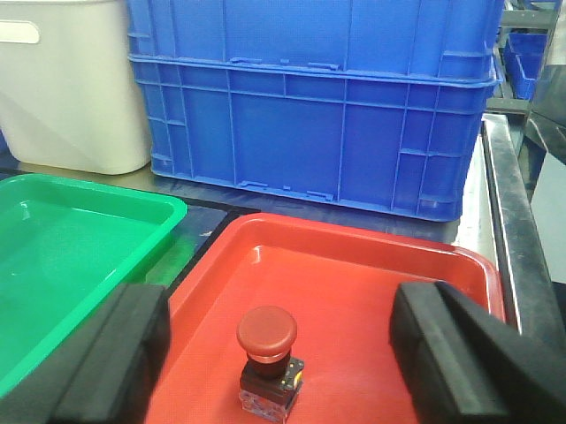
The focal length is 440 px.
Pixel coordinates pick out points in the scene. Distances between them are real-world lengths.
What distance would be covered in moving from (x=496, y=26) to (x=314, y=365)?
352mm

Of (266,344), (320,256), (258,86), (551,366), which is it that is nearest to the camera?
(551,366)

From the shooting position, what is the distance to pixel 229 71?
1.641ft

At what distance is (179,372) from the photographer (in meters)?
0.334

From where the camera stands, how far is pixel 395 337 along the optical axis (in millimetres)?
106

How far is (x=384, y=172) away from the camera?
1.645ft

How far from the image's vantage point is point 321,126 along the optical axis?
19.64 inches

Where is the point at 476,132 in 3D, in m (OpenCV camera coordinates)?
(0.206, -0.069, 0.465)

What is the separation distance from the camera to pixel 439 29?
1.357 feet

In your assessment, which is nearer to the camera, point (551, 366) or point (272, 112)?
point (551, 366)

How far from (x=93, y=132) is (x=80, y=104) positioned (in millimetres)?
38

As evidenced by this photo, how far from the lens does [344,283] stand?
1.370ft

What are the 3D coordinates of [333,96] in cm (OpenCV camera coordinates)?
(5.7, -11.1, 47.6)

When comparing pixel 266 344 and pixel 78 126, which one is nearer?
pixel 266 344

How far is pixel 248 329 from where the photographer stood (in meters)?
0.272

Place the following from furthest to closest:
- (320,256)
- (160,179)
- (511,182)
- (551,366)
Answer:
(160,179) > (511,182) > (320,256) > (551,366)

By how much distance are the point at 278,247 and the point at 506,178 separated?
315 mm

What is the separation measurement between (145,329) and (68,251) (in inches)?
16.89

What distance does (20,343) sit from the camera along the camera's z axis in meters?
0.363

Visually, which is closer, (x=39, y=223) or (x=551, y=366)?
(x=551, y=366)

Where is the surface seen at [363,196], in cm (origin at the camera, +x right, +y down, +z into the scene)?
(9.9, -0.2, 52.6)

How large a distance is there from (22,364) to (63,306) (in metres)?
0.092
